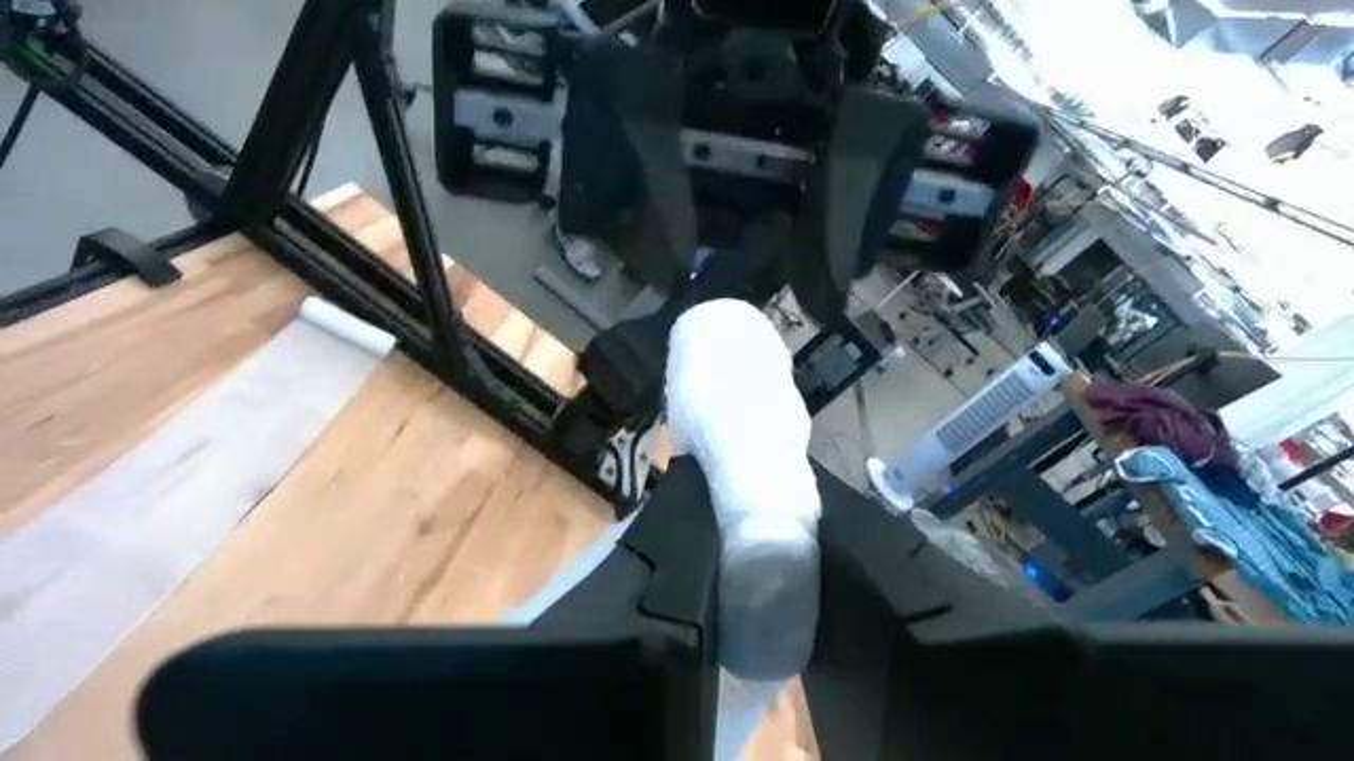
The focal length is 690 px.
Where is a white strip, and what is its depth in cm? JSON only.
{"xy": [96, 561], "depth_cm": 37.7}
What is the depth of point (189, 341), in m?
0.503
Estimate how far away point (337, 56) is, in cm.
52.3
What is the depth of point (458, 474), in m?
0.587
